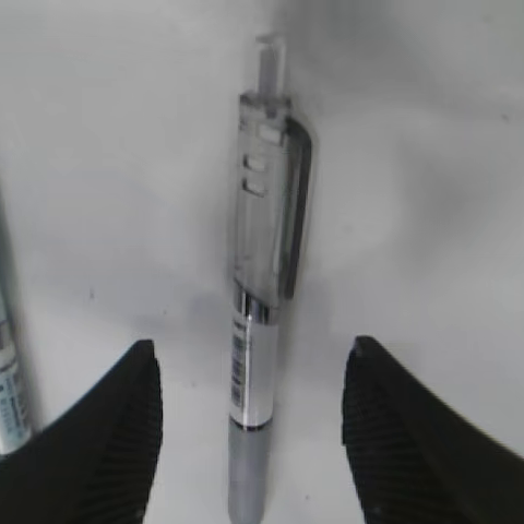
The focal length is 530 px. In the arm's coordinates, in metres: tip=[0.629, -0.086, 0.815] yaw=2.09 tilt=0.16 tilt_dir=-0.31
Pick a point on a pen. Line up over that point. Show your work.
Pen: pixel (262, 329)
Going straight down, the gripper lands at: (253, 324)
Gap right in the picture ~ 0.003 m
Gap up in the picture ~ -0.001 m
Picture right, in the arm's axes = (cos(yaw), sin(yaw)) = (cos(2.09), sin(2.09)) = (-0.496, 0.868)
Picture up, in the arm's axes = (-sin(yaw), cos(yaw)) = (-0.868, -0.496)
Move = gap right * picture right + gap up * picture up = 0.003 * (-0.496, 0.868) + (-0.001) * (-0.868, -0.496) = (-0.001, 0.003) m
Goal = tip + move = (0.629, -0.086) + (-0.001, 0.003) = (0.628, -0.083) m
Length of the move = sqrt((-0.001)**2 + 0.003**2) = 0.003 m
Already lined up (within 0.02 m)? 0.003 < 0.02, so yes
